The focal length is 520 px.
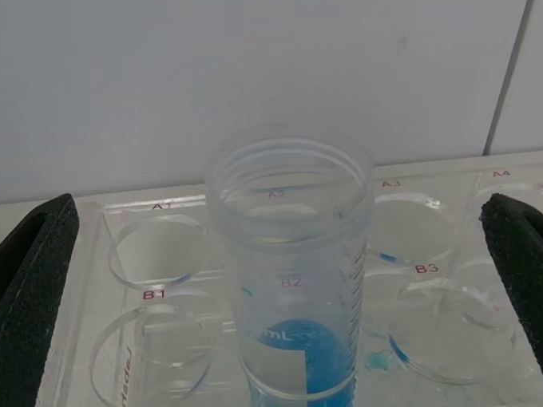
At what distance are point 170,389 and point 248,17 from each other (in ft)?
0.549

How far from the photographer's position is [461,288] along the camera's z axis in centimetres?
23.3

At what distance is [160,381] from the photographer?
208 millimetres

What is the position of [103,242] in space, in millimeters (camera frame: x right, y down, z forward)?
(-88, 20, 262)

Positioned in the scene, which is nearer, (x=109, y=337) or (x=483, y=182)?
(x=109, y=337)

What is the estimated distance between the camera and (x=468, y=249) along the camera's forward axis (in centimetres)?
24.8

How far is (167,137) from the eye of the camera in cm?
27.5

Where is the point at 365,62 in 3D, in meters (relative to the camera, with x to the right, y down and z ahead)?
(0.046, -0.070, 0.261)

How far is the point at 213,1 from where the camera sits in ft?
0.762

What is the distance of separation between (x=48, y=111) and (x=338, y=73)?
0.149m

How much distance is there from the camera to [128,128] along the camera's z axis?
0.269 meters

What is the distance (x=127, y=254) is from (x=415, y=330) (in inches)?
5.53

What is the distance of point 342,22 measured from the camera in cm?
24.6

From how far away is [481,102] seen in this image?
0.939ft

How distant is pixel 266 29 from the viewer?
9.59 inches

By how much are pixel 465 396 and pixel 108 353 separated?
0.481 ft

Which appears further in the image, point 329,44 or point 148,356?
point 329,44

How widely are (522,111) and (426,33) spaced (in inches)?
3.26

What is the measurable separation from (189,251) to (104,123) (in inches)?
3.23

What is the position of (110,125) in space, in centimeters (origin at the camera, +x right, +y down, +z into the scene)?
(-8.5, -4.1, 26.7)
